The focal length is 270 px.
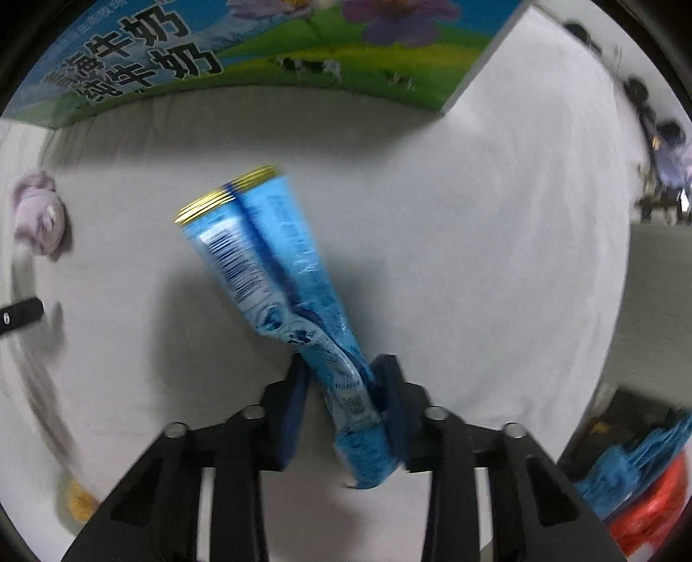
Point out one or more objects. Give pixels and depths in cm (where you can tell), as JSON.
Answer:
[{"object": "plush toy", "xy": [39, 216]}, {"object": "carton", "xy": [260, 56]}, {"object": "blue snack packet", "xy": [268, 268], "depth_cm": 8.2}]

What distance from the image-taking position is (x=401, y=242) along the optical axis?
4.45 inches

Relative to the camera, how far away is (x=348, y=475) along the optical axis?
0.130 meters

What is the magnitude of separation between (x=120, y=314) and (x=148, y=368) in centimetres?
3.7

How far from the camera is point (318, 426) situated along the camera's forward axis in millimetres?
125

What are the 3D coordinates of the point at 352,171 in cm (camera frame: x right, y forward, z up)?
(0.3, 10.9, 5.3)

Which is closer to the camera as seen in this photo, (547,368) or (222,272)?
(222,272)

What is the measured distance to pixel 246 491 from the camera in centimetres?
4.7

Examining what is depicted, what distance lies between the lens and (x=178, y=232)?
0.366ft

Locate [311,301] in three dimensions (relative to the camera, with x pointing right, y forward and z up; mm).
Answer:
(-11, 89, -3)

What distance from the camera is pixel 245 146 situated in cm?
10.5

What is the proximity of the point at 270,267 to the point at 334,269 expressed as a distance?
0.122 feet

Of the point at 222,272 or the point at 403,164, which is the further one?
the point at 403,164

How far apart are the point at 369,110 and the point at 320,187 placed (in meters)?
0.046

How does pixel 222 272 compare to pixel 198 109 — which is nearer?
pixel 222 272

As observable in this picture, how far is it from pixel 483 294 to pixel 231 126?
14.8 cm

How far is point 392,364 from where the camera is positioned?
102 mm

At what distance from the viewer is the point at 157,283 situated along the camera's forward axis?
4.52 inches
